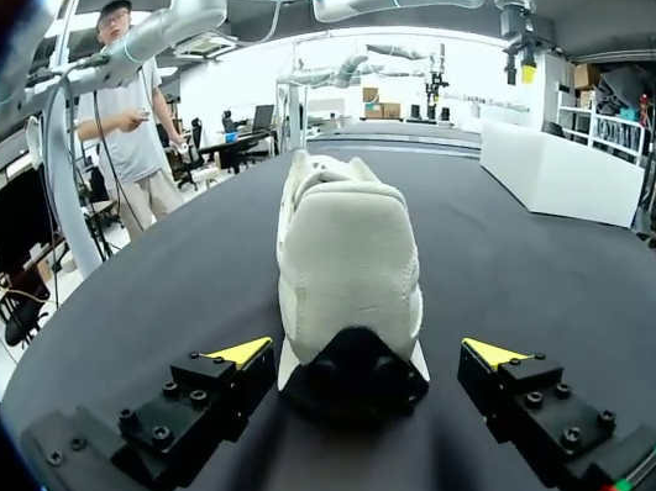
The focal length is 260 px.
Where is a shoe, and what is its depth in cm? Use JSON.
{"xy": [345, 247], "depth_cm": 8.6}
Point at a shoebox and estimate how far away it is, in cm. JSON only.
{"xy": [562, 177], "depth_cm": 34.3}
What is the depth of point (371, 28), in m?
3.38
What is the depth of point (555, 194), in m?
0.36
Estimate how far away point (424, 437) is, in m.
0.11
